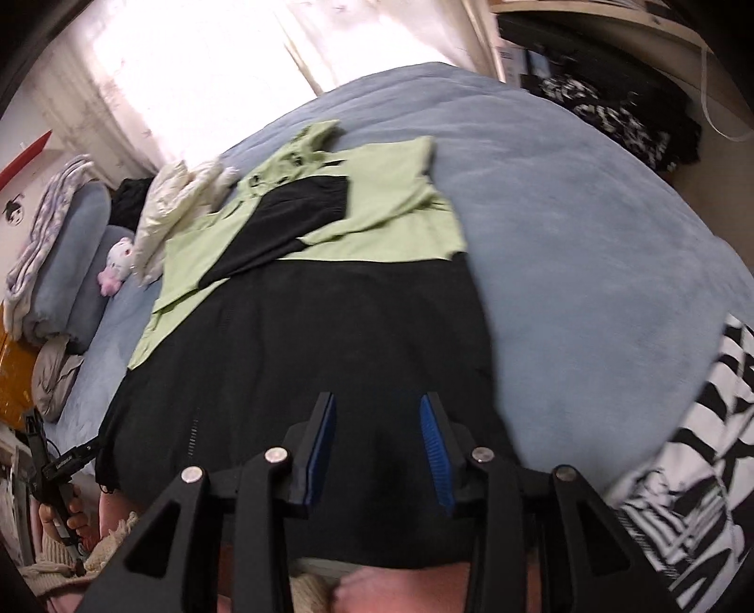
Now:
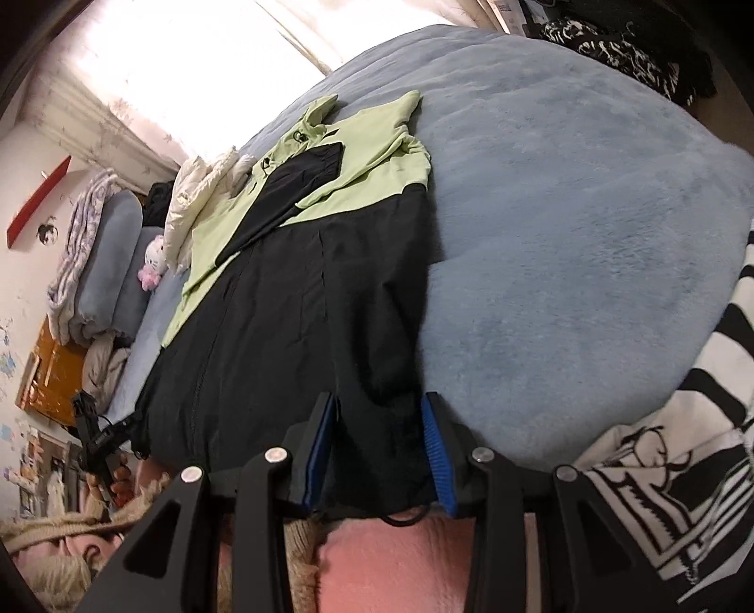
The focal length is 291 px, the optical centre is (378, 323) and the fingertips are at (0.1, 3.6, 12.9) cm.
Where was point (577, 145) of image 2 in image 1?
[596, 235]
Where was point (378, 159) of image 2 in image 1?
[400, 209]
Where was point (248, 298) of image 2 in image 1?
[252, 336]
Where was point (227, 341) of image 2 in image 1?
[230, 383]
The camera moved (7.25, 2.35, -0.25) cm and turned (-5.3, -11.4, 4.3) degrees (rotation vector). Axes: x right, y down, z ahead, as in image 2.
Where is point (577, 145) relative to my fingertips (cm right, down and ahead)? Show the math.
Same point in image 1: (596, 235)
Lens distortion: too large to triangulate
Estimated depth ≈ 15.3 cm
Right of the camera ≈ 15.5 cm
Down from the camera ≈ -13.9 cm
Offset = (right, down, depth) - fingertips = (15.5, -13.9, 15.3) - (0.1, 3.6, 12.9) = (15.4, -17.5, 2.4) cm
Would the fingertips close on that exact spot? no
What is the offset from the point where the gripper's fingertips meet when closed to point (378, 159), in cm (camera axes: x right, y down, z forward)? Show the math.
Same point in image 1: (400, 209)
Lens distortion: significant, but it mostly cancels in the depth
Corrected for the turn = (400, 209) rotated by (5.3, 11.4, -4.3) degrees = (452, 168)
Disparity in x = 452 - 378 = 74 px
Pixels from centre = 452 - 378 = 74 px
Depth = (focal length · move right - pixels from centre · move ahead) / disparity = (291 · 7.25 - 74 · (-0.25)) / 74 = (2109.75 - (-18.5)) / 74 = 2128.25 / 74 = 28.8 cm
Right of the camera ≈ 0.0 cm
Down from the camera ≈ -18.5 cm
Offset = (right, down, depth) - fingertips = (0.0, -18.5, 28.8) - (0.1, 3.6, 12.9) = (-0.1, -22.1, 15.9) cm
Would the fingertips close on that exact spot? no
